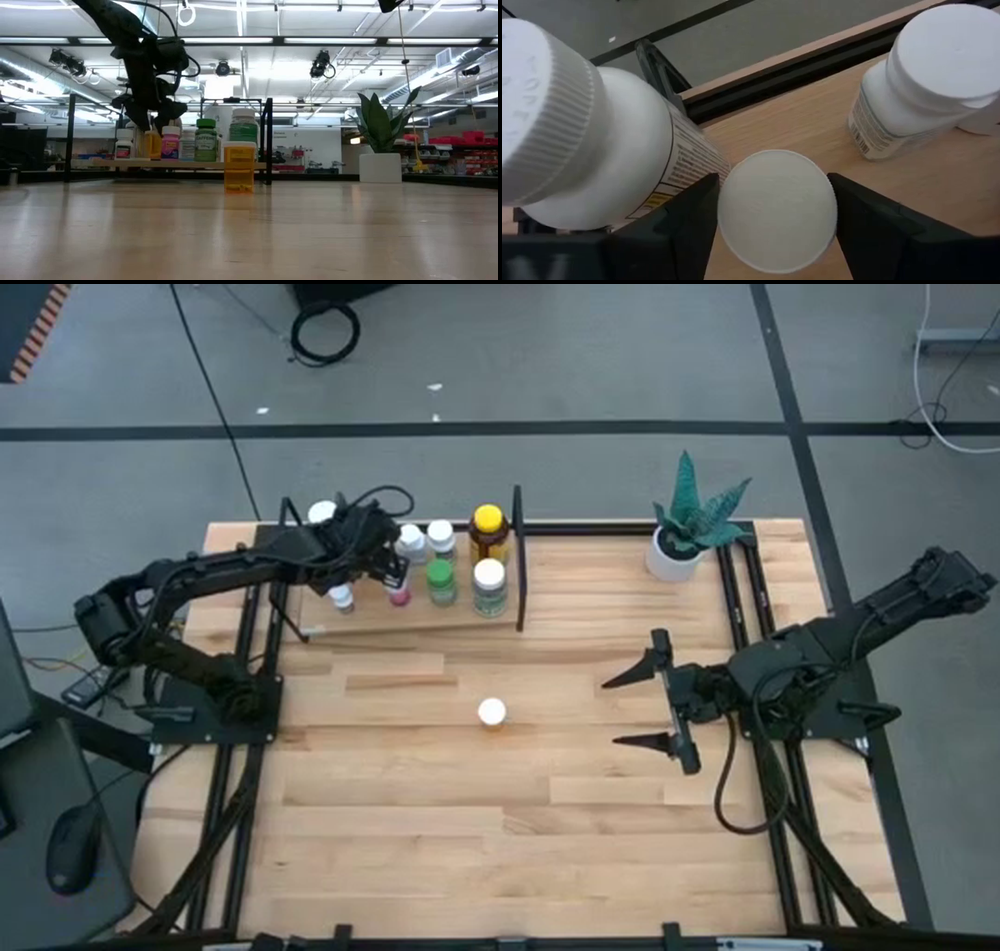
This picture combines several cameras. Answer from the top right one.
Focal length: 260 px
Along the camera's viewing axis, the round white bottle cap at pixel [777, 211] is 92 millimetres out.
The straight-line distance between pixel [542, 92] and the round white bottle cap at pixel [777, 211] is 76 millimetres.
From pixel [599, 76] to pixel [896, 121] it is 112 millimetres.
Pixel [539, 10] and pixel [736, 86] sit about 2204 millimetres from each other.
The distance from the camera to pixel [898, 87] exceeds that to pixel [542, 92] by 37 millimetres.
The camera depth at pixel [654, 35] is 1424 millimetres.
The camera's distance to pixel [736, 86] comes out to 233 millimetres.
